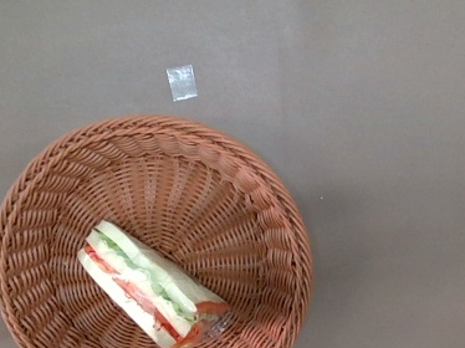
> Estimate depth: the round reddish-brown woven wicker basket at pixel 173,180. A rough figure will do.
47 centimeters
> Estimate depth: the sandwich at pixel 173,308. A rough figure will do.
39 centimeters
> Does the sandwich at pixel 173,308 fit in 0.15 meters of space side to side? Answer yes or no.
Yes
